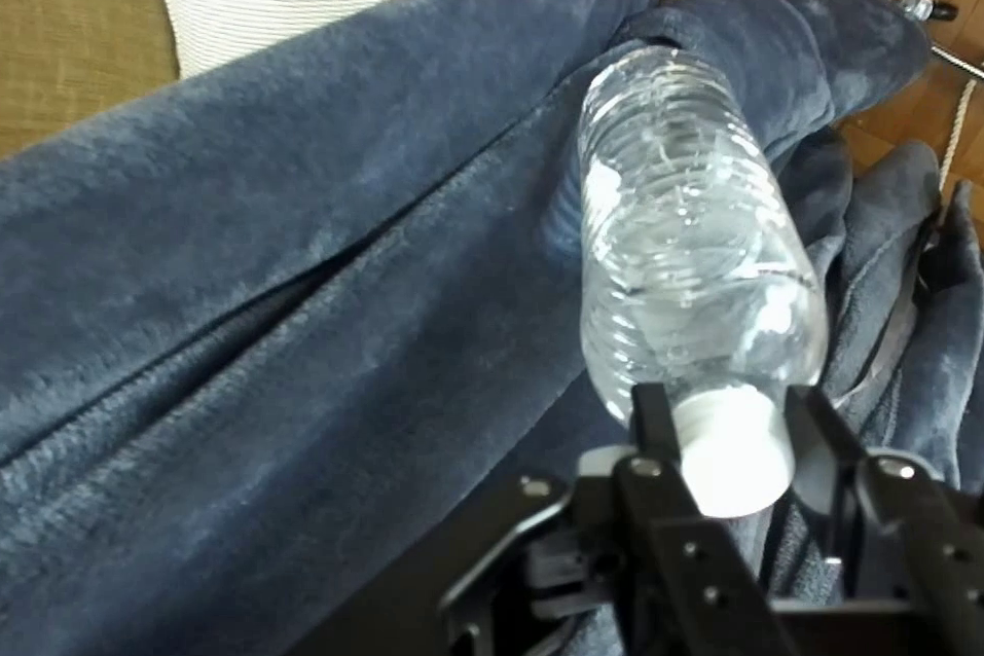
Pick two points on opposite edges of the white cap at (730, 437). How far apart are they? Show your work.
Actual size ≈ 2.7 cm
Opposite edges: (718, 389), (749, 513)
Size in pixels = √((749 − 718)² + (513 − 389)²) = 128 px
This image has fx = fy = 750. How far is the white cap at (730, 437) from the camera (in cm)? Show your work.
Depth = focal length × actual size ÷ size in pixels = 750 × 2.7 ÷ 128 = 15.8 cm
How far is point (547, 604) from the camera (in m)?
0.12
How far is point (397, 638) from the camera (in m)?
0.09
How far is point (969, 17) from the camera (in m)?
1.17
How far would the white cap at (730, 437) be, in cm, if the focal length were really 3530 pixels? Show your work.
Depth = focal length × actual size ÷ size in pixels = 3530 × 2.7 ÷ 128 = 74.5 cm
